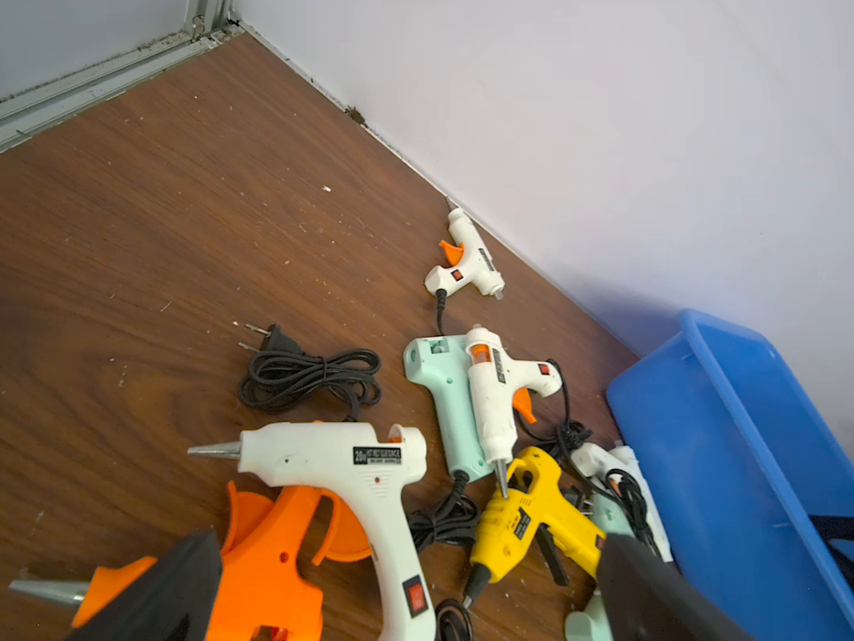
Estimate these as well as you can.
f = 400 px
> If the orange trigger near column 520, row 402 had been mistakenly moved to exactly where the white glue gun near column 331, row 456 is, which way would it need to go back in the image, left or right?
Right
> If a text caption were centered exactly between the orange trigger near column 520, row 402 and the white glue gun near column 331, row 456, on which side of the caption would the orange trigger near column 520, row 402 be: right or left?
Right
> Trimming the image upward from its lower edge, which of the orange trigger near column 520, row 402 or the yellow glue gun near column 537, row 511 is the first to be trimmed off?
The yellow glue gun
